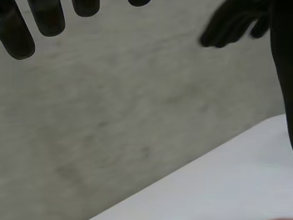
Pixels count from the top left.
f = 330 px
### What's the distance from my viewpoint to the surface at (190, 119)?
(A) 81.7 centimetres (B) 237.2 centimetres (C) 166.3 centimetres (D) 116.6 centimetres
A

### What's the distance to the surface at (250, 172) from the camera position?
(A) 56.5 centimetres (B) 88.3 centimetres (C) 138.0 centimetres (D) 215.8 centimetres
A

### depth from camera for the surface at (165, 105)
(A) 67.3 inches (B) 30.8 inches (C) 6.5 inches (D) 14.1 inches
B

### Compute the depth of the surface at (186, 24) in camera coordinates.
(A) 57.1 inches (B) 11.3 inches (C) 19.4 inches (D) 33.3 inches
D

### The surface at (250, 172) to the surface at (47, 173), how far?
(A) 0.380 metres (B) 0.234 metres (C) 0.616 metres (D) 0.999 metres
A

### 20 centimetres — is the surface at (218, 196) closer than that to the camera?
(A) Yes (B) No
B

